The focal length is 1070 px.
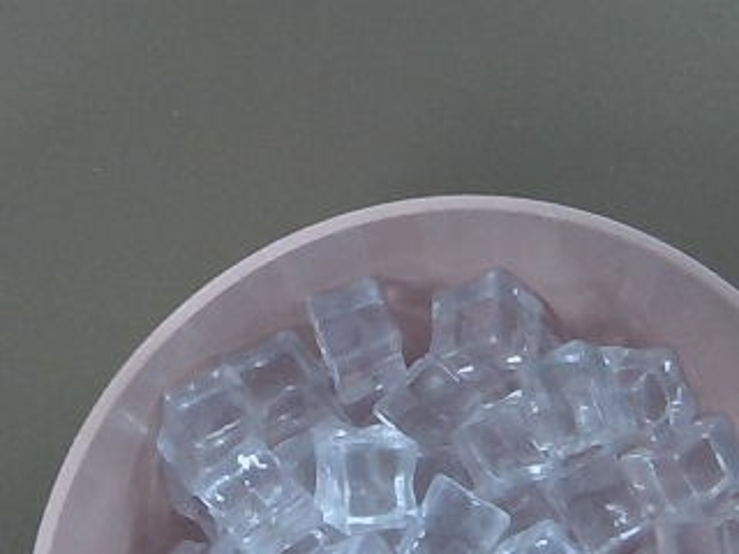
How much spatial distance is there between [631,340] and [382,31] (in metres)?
0.134

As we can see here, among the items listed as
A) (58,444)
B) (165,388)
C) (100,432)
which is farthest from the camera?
(58,444)

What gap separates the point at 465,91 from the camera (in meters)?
0.349

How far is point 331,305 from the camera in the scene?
0.893 ft

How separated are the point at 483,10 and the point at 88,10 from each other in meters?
0.126

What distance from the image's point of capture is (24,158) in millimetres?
331

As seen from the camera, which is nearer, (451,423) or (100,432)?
(100,432)

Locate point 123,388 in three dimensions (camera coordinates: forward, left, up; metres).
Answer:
(0.230, 0.053, -0.024)

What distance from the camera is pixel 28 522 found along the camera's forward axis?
318 millimetres

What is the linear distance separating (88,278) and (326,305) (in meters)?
0.095

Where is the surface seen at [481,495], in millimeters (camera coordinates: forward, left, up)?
(273, -28, -56)

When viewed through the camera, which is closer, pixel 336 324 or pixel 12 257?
pixel 336 324

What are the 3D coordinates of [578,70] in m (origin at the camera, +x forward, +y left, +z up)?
(0.354, -0.068, 0.067)

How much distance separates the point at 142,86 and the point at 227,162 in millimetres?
36

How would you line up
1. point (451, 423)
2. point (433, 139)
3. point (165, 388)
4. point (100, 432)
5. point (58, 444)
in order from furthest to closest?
point (433, 139)
point (58, 444)
point (451, 423)
point (165, 388)
point (100, 432)

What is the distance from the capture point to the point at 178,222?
0.334 m

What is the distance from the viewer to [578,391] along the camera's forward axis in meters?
0.276

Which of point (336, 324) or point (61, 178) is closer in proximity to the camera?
point (336, 324)

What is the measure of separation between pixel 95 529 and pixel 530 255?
12.3 cm

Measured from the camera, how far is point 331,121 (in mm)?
343

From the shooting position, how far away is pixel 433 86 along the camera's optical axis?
34.8cm

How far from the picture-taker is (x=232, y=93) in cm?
34.0

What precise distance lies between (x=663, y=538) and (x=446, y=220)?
10.4cm
